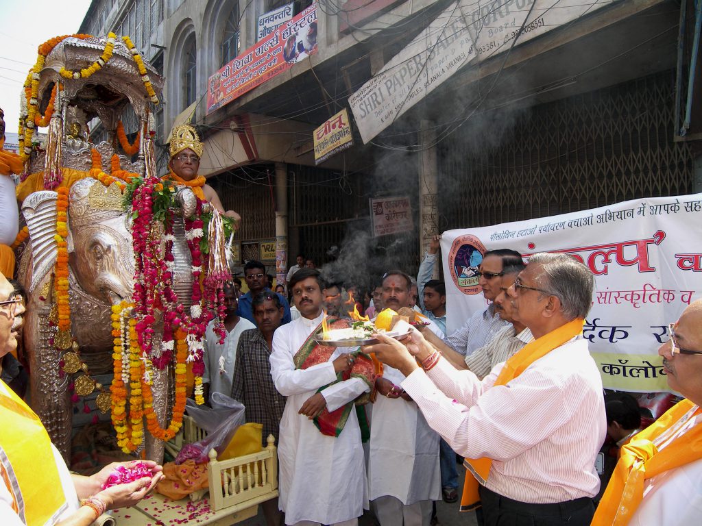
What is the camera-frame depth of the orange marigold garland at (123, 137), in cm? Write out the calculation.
Edge pixels: (119, 120), (132, 155)
Physical size across the line of sight ~ 34.6 cm
Size in the image = sqrt((132 - 119)**2 + (155 - 120)**2) = 37 px
Focal length ~ 470 px
Distance from the camera = focal length * physical size / size in the image = 470 * 34.6 / 37 = 439.5 cm
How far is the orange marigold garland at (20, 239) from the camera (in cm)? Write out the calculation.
Edge pixels: (28, 228), (11, 248)
Physical size across the line of sight ~ 19.7 cm
Size in the image = sqrt((28 - 11)**2 + (248 - 228)**2) = 26 px
Distance from the camera = focal length * physical size / size in the image = 470 * 19.7 / 26 = 356.1 cm
